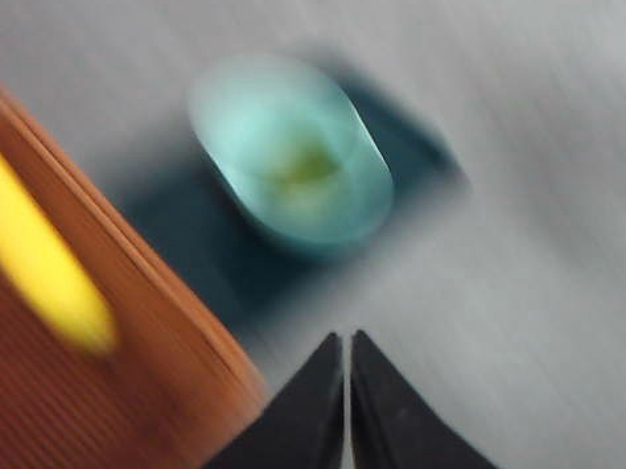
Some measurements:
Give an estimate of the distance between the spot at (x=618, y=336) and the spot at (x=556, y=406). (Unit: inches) 3.3 inches
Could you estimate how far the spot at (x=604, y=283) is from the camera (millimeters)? 459 millimeters
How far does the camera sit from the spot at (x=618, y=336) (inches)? 17.0 inches
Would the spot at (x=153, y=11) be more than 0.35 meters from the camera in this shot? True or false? True
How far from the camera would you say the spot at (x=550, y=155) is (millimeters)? 538 millimeters
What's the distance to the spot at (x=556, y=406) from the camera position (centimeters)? 39.4 centimeters
